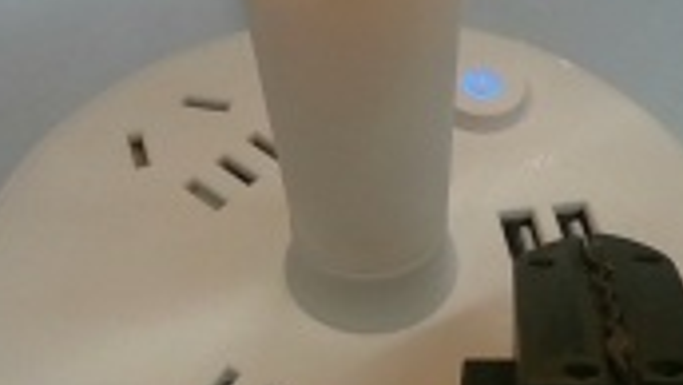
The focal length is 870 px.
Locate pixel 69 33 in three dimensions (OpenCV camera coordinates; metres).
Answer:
(-0.059, -0.034, 0.211)

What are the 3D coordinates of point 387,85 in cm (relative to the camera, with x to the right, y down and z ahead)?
(0.5, -1.1, 9.1)

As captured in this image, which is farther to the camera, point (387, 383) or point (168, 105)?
point (168, 105)

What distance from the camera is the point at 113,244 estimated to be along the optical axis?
0.431 feet

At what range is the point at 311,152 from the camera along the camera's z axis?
0.100 m

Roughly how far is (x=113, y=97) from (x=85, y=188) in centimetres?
2.0

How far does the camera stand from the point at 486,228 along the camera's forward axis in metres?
0.129

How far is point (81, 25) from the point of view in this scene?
0.213 m

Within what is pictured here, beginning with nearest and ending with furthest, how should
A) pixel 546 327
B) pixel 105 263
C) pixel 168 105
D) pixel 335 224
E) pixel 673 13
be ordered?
pixel 546 327
pixel 335 224
pixel 105 263
pixel 168 105
pixel 673 13

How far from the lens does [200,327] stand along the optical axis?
0.397ft

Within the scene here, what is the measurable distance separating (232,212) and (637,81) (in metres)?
0.105

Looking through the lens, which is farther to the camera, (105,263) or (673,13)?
(673,13)

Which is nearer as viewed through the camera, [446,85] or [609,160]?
[446,85]

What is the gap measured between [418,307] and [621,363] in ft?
0.141

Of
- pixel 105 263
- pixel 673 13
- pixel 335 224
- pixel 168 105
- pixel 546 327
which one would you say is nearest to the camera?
pixel 546 327

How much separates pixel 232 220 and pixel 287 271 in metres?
0.014

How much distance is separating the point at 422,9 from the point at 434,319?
4.9 cm

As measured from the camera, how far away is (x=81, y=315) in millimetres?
124

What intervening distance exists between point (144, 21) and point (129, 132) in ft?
0.238

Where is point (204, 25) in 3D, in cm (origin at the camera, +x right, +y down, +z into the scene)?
(-3.0, -3.7, 21.1)

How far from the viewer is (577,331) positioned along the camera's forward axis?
83mm

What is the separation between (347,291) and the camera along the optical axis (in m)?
0.115

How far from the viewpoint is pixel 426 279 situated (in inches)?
4.60
